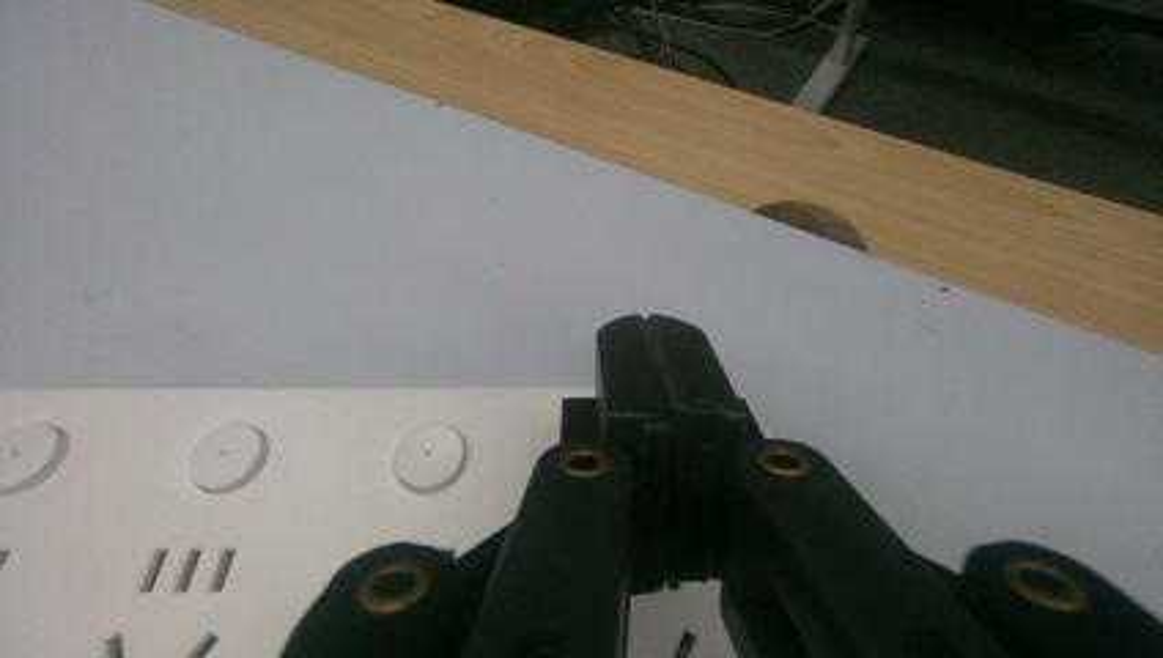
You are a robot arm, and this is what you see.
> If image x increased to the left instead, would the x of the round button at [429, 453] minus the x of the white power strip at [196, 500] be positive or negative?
negative
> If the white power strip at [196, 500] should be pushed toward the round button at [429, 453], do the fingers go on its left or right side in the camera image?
left
